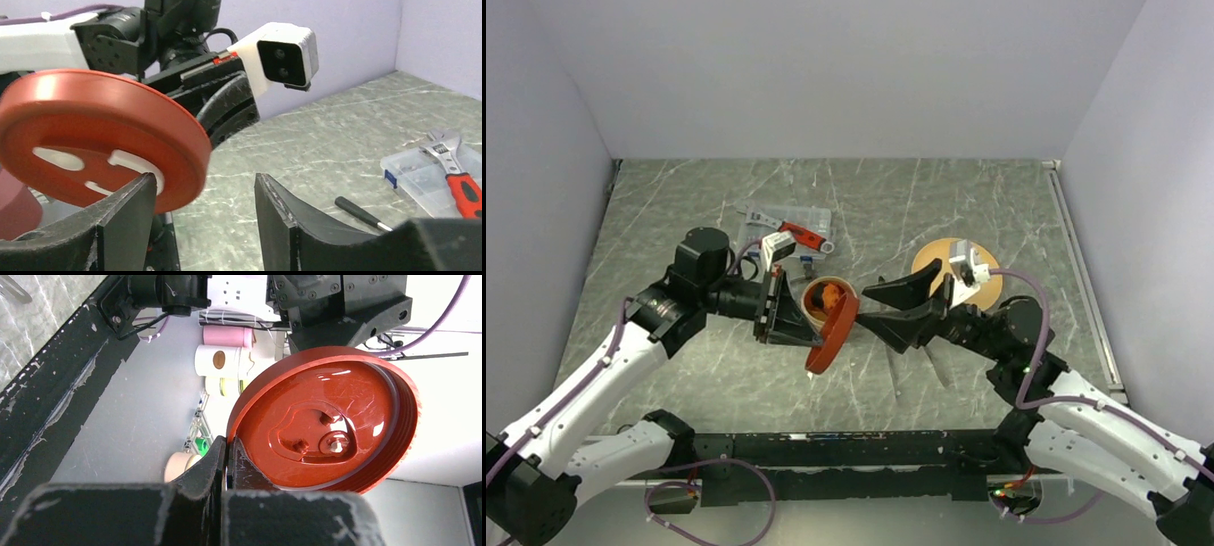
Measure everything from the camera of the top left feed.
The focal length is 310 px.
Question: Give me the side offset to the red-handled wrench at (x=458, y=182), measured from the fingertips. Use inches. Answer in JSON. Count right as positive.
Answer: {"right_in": 13.6}

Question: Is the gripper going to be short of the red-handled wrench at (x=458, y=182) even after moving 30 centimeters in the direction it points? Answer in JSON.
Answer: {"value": false}

